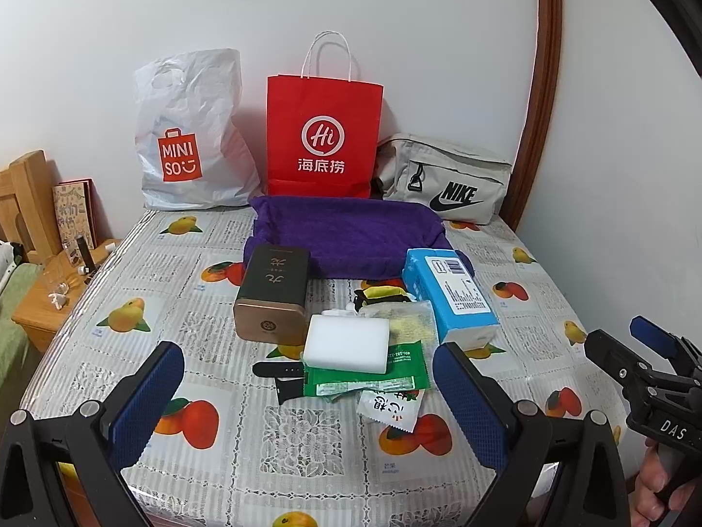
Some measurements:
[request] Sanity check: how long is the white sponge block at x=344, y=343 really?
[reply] It comes to about 0.079 meters.
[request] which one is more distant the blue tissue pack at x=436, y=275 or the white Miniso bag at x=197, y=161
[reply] The farther one is the white Miniso bag.
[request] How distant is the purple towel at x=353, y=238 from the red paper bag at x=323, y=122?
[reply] I get 0.237 meters.
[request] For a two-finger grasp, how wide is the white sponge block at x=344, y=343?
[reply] 0.053 meters or so.
